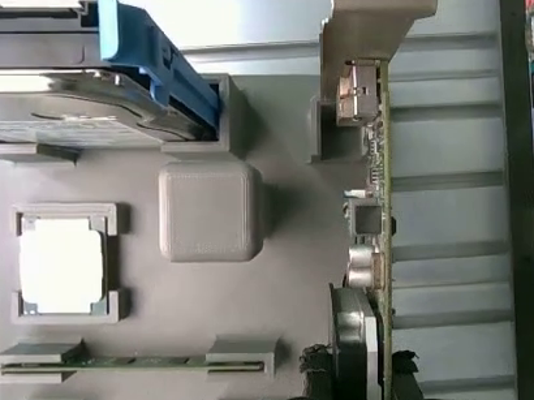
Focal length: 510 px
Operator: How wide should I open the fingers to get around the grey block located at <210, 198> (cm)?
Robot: 3.0 cm
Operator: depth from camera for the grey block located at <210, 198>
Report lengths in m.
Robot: 0.147 m
